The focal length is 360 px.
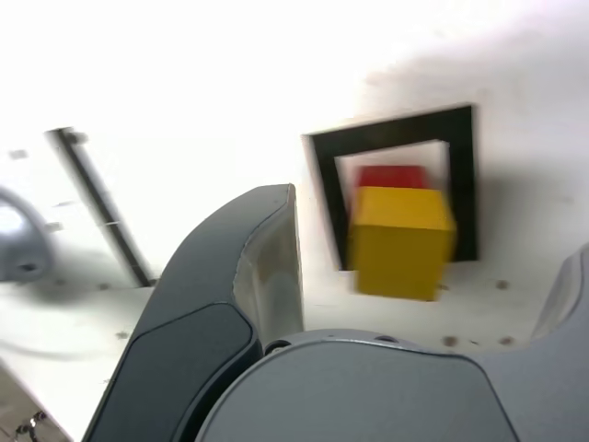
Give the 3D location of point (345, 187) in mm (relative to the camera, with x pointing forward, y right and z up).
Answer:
(236, 35, 22)

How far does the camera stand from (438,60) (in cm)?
18.8

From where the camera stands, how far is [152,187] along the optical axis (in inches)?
10.63

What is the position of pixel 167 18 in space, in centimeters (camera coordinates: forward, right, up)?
(20.7, -7.3, 11.8)

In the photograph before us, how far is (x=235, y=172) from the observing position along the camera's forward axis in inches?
9.77

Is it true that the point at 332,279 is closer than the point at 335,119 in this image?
No

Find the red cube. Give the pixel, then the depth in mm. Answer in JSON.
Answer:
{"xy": [391, 176], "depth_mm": 209}

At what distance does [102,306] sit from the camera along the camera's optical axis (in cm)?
35.7

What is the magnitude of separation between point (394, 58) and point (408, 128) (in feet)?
0.129

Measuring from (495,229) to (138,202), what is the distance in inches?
10.08

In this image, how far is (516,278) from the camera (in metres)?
0.242

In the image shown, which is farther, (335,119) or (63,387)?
(63,387)

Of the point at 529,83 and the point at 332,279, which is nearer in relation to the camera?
the point at 529,83

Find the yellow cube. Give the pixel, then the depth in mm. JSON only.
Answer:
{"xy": [401, 242], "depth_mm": 157}

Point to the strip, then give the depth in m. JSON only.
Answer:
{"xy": [98, 206], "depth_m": 0.292}

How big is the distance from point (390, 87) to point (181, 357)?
0.602 feet

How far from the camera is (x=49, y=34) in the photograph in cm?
22.7

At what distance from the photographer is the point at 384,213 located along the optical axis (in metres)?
0.165

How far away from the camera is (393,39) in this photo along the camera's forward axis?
0.188 meters

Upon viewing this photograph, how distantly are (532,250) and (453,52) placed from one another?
135 mm
